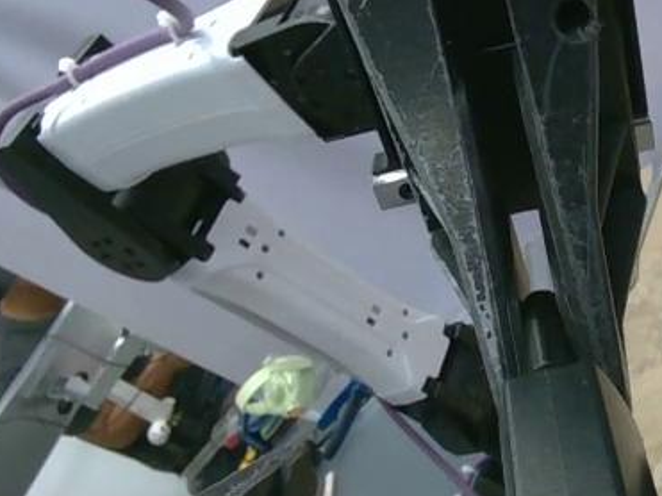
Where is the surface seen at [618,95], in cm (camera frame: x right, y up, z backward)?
(7.0, 3.7, -18.0)

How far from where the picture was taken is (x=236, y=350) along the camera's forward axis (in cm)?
127.4

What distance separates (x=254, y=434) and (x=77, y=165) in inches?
42.12

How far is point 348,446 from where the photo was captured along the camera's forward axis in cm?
104.6

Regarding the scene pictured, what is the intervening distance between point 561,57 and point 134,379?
143.8 cm

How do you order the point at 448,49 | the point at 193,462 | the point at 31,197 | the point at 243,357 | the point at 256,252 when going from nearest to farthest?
1. the point at 448,49
2. the point at 31,197
3. the point at 256,252
4. the point at 243,357
5. the point at 193,462

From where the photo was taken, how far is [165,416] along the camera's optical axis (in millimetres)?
1619

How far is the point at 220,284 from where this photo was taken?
53.7 centimetres

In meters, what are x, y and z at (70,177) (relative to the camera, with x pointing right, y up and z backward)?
(-0.143, 0.039, -0.478)

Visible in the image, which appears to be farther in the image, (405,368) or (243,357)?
(243,357)

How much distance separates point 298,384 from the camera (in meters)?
1.141

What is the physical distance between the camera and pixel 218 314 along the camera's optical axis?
1.231 metres

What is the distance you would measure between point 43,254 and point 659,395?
3.045ft

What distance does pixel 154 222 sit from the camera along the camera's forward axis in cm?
49.9

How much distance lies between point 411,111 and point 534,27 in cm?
3.1

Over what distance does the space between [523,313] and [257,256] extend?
399 mm

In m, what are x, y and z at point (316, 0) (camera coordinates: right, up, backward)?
(-0.004, 0.098, -0.318)

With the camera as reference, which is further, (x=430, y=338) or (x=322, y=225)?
(x=322, y=225)

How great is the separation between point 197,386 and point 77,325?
286 mm

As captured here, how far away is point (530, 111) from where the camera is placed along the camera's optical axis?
0.507 ft

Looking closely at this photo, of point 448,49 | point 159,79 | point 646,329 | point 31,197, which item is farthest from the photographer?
point 646,329

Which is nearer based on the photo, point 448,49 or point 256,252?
point 448,49

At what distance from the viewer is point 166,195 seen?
50.6 cm
